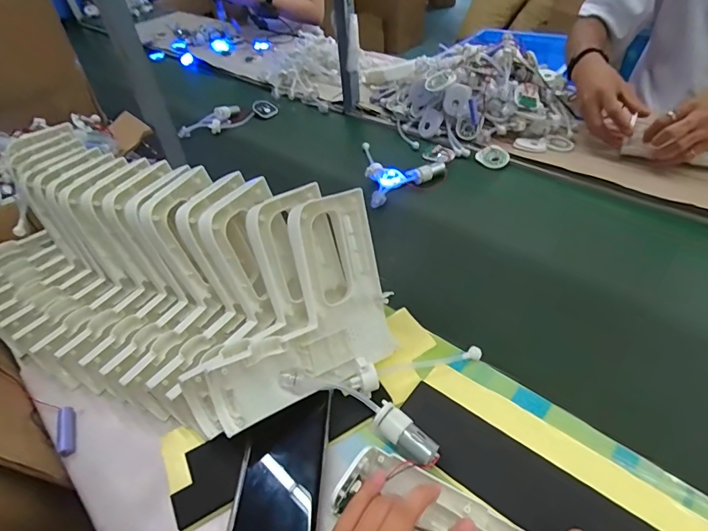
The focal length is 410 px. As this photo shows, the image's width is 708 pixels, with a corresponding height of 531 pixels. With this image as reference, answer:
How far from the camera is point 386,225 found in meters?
0.672

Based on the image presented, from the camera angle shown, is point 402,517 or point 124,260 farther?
point 124,260

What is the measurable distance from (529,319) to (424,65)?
1.790ft

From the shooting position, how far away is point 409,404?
0.410 meters

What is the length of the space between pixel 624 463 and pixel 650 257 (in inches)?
16.73

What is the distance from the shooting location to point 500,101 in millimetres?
773

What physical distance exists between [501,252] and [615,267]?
182 mm

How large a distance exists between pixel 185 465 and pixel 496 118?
2.491ft

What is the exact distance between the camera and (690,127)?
0.640 meters

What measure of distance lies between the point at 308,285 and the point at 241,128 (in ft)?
2.260

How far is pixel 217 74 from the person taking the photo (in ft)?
4.178

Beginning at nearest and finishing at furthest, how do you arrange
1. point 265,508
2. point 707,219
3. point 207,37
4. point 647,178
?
point 265,508 < point 707,219 < point 647,178 < point 207,37

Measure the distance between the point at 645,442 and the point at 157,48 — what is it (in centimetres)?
161.7

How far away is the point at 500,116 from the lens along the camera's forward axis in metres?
0.791

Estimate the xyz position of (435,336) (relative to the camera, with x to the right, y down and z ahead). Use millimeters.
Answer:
(92, 80, 465)

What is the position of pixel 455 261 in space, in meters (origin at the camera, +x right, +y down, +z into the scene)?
(0.175, -0.006, 0.714)

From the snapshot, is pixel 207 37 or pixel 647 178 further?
pixel 207 37

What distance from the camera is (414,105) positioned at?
2.862ft

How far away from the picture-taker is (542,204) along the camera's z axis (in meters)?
0.706

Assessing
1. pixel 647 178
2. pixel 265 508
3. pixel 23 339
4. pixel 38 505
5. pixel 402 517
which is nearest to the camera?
pixel 402 517

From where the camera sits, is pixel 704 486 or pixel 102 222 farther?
pixel 704 486

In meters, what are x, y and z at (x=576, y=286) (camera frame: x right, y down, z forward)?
(0.380, 0.035, 0.704)

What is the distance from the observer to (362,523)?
0.981ft
